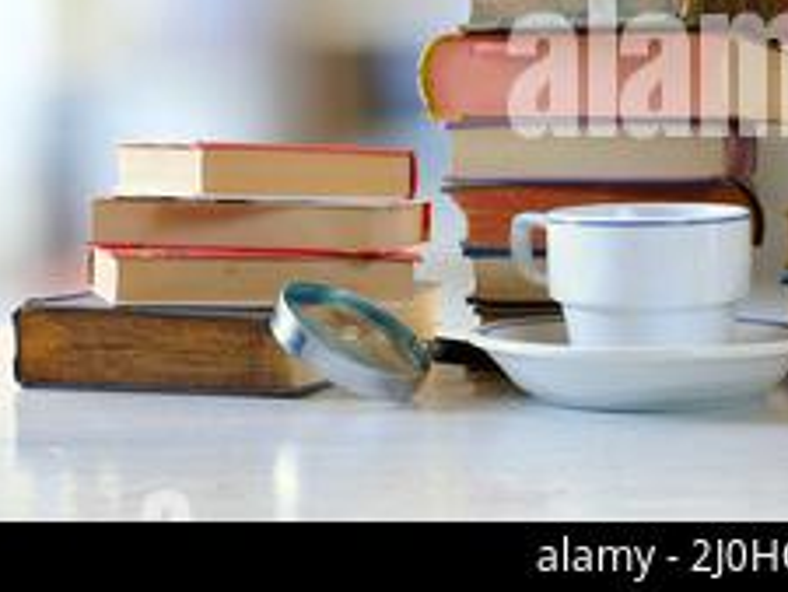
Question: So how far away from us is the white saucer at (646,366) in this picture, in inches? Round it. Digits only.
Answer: 45

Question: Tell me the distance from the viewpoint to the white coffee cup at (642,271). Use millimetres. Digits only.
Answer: 1155

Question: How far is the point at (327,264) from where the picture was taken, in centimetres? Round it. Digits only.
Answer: 124

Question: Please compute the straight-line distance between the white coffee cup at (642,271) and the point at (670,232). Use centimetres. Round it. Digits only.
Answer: 2

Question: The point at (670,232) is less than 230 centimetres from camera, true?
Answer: yes

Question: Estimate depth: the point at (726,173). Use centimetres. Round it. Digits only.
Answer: 128

